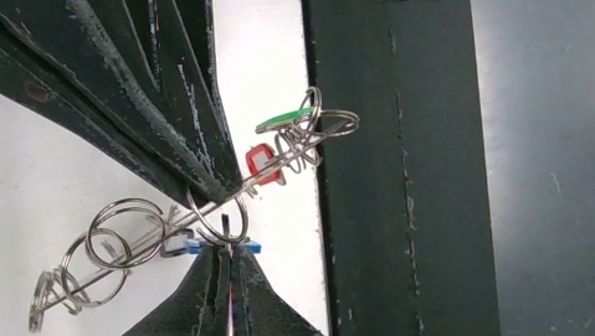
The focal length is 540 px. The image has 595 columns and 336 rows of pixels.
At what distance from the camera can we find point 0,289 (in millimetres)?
330

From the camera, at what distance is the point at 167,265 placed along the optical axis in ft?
1.18

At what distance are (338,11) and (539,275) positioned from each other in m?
0.26

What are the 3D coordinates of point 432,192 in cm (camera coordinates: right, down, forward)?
(10.0, 1.9, 41.7)

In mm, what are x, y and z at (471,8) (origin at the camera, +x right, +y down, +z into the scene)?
(133, -124, 441)

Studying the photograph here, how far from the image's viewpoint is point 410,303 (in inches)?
15.95

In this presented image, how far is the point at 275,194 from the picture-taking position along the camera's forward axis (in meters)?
0.39

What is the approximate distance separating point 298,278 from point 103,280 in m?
0.14

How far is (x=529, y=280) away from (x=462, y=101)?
14.8cm

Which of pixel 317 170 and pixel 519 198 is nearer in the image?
pixel 317 170

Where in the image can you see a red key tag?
[260,160]

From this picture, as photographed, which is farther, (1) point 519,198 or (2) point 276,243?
(1) point 519,198

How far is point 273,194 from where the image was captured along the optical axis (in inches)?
15.16

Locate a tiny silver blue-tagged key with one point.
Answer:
(185,247)

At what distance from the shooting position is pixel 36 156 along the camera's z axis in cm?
34.4

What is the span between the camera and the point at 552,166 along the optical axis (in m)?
0.45

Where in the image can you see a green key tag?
[287, 120]

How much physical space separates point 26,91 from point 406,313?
34.8 centimetres

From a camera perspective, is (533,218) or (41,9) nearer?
(41,9)

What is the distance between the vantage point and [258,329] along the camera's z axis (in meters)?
0.09
